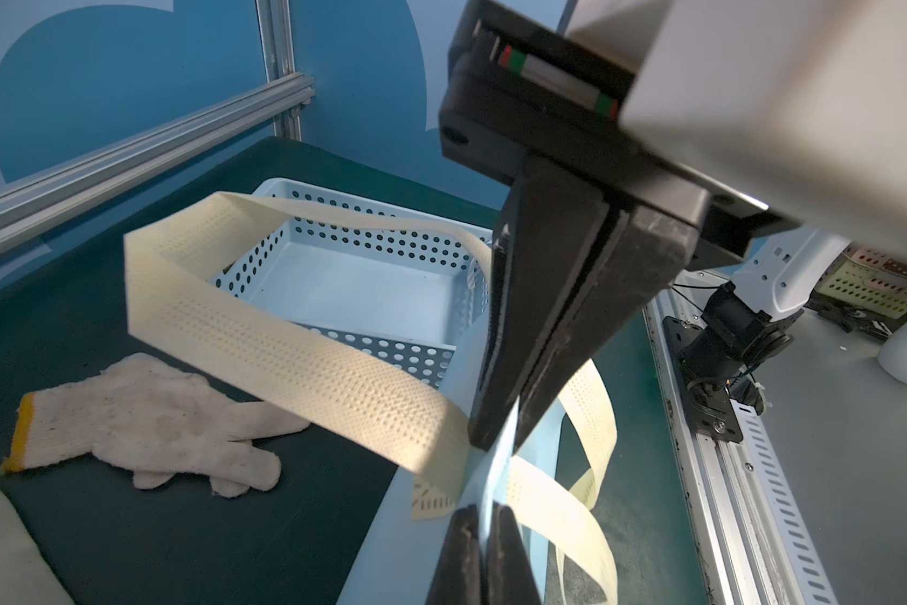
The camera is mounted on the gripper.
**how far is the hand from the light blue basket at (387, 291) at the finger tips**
About 38.8 centimeters straight-line.

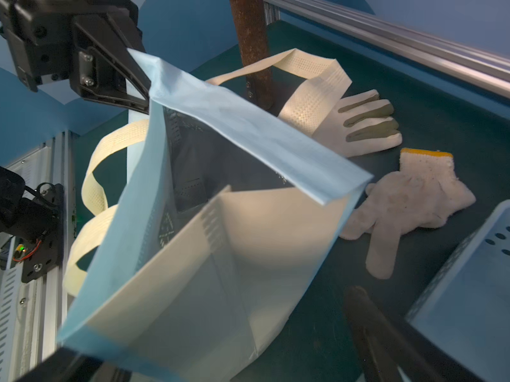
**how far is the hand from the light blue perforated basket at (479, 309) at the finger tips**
About 30.3 centimeters straight-line.

